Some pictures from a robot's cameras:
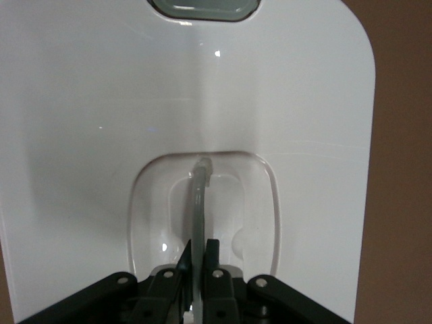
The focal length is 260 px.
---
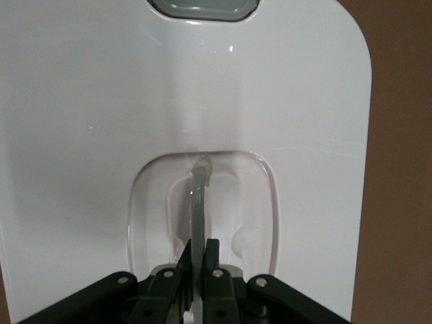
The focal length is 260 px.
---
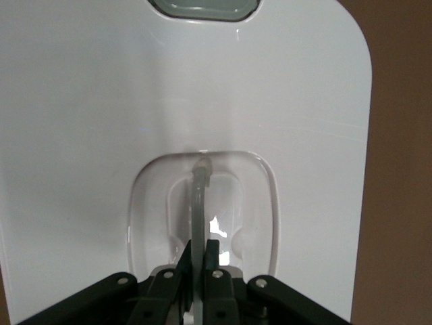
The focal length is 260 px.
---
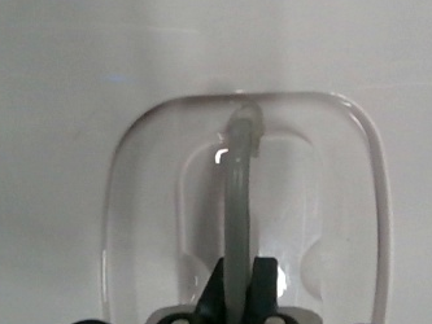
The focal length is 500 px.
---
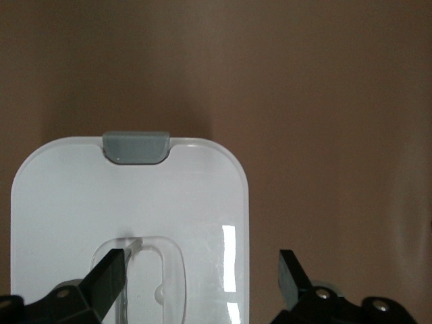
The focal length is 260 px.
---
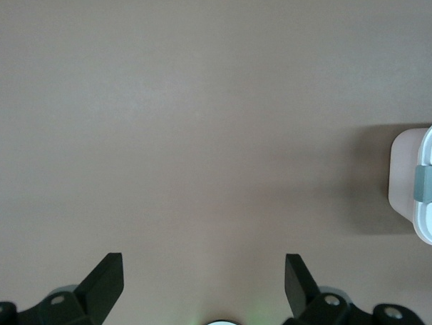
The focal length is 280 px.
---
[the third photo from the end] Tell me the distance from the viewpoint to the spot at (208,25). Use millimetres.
~155 mm
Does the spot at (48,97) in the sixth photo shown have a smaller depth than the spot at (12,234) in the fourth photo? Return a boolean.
False
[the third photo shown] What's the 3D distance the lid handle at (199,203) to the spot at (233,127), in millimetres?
~58 mm
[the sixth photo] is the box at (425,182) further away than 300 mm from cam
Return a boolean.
True
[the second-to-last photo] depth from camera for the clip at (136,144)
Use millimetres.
~258 mm
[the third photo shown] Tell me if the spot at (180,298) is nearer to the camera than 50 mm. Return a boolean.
False
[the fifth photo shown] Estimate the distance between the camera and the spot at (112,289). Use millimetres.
~135 mm
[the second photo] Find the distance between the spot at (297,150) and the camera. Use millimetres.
~216 mm
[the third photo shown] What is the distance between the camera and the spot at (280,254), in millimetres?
~199 mm
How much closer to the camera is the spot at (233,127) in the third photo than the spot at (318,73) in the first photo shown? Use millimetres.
33 mm
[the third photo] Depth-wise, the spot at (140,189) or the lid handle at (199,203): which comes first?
The lid handle at (199,203)
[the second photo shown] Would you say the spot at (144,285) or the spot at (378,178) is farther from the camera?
The spot at (378,178)
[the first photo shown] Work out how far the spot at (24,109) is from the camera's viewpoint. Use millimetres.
~170 mm
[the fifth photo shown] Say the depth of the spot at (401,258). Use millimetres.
~490 mm
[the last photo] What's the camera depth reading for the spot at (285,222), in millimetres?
~660 mm
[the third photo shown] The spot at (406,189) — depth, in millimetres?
~406 mm
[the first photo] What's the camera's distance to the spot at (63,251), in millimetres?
~193 mm
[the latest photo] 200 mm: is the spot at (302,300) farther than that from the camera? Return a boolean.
False
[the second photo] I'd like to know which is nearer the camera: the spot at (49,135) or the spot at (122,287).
The spot at (122,287)
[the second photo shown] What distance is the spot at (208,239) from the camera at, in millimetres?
~161 mm
